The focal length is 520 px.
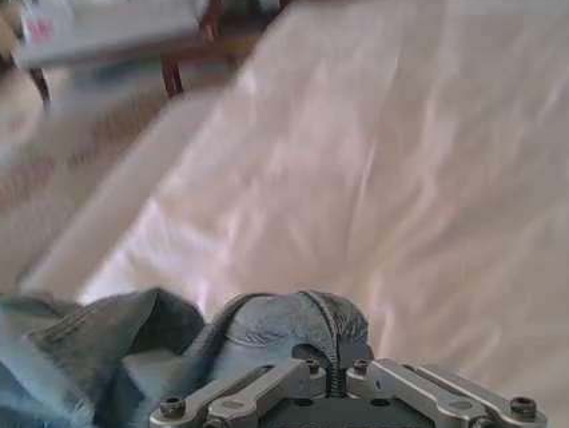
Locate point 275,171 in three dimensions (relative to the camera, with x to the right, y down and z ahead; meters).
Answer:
(-0.016, -0.078, 0.991)

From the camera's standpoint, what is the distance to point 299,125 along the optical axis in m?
1.109

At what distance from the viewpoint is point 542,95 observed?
0.920 metres

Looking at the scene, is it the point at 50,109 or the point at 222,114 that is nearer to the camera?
the point at 222,114

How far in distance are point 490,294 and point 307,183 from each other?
0.380 metres

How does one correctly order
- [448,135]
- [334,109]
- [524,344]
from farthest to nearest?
1. [334,109]
2. [448,135]
3. [524,344]

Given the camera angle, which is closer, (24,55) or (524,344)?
(524,344)

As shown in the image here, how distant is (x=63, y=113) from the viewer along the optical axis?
11.766 feet

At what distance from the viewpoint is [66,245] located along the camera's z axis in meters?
1.385

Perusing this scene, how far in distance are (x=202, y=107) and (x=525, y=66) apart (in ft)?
3.458

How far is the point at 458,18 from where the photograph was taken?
126.1 cm

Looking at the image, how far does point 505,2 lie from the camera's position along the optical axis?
1.255m

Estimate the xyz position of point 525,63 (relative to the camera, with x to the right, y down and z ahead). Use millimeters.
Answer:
(480, -299, 1028)

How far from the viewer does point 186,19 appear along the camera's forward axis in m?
3.161

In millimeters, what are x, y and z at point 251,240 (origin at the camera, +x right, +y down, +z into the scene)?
(-52, 42, 842)

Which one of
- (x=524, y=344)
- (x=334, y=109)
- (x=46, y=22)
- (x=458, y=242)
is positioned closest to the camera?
(x=524, y=344)

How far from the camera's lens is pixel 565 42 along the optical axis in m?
1.046

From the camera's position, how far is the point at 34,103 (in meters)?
3.939

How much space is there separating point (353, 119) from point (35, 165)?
101.46 inches

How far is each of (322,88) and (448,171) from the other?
483mm

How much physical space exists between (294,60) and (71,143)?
2.175m

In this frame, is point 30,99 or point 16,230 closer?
point 16,230

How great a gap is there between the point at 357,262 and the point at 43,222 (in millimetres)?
2142
